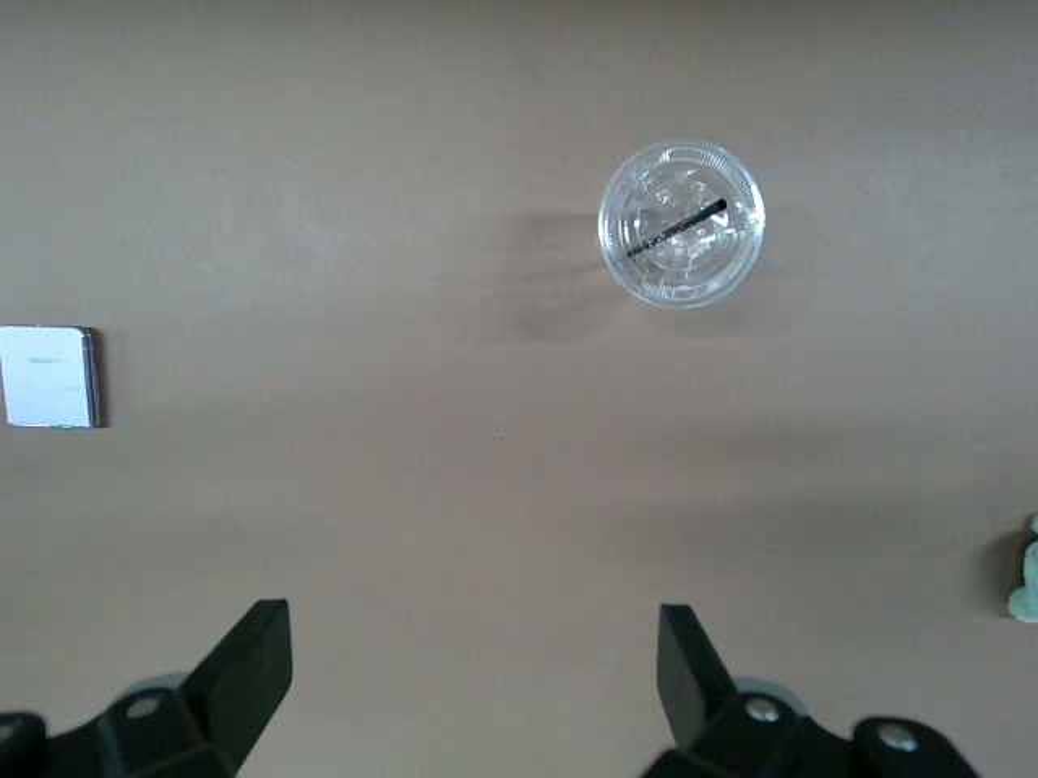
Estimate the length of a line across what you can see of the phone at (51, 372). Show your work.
True size ~ 8.7 cm
Endpoints: (51, 326), (51, 427)
Apparent size = 427 - 326 = 101 px
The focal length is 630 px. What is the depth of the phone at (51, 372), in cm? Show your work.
Distance = focal length * true size / apparent size = 630 * 8.7 / 101 = 54.3 cm
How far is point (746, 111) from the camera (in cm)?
49.4
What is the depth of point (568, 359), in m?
0.53
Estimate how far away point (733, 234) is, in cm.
36.8
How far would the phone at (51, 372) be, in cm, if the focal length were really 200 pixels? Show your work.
Distance = focal length * true size / apparent size = 200 * 8.7 / 101 = 17.2 cm
